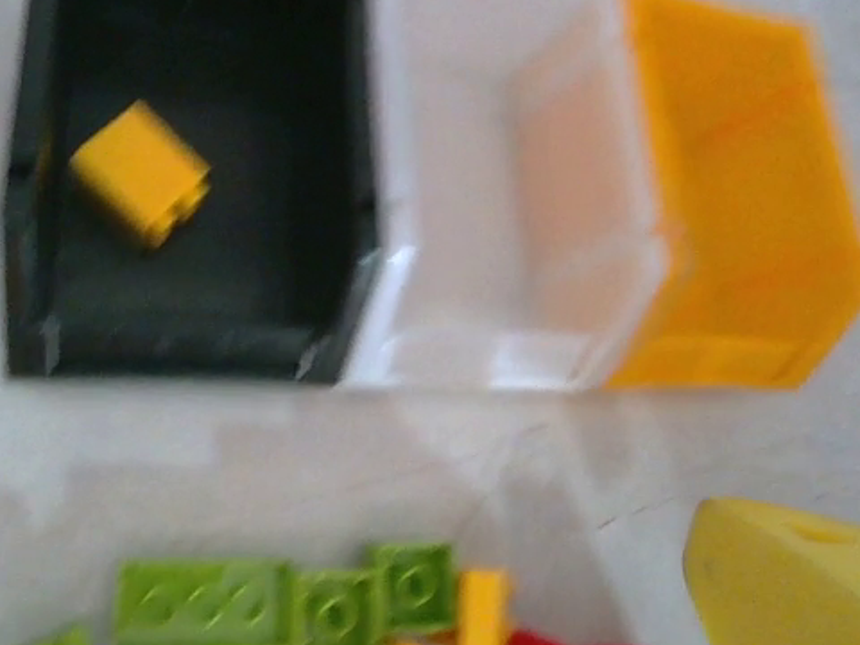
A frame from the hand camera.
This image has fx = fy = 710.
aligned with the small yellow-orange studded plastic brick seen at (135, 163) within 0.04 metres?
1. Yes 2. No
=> 2
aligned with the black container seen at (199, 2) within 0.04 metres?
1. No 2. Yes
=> 1
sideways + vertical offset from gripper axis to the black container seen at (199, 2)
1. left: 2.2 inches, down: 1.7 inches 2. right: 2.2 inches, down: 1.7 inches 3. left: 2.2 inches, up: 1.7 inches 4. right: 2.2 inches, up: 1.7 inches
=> 3
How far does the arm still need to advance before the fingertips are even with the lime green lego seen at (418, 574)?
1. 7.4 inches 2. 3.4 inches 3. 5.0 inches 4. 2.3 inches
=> 3
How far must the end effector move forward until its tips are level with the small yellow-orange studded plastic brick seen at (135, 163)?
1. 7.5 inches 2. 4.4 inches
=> 1
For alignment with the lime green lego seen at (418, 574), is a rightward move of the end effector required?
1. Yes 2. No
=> 1
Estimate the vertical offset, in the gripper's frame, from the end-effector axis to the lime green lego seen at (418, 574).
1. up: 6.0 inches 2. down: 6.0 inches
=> 2
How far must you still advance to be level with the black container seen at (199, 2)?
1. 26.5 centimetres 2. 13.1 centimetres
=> 1
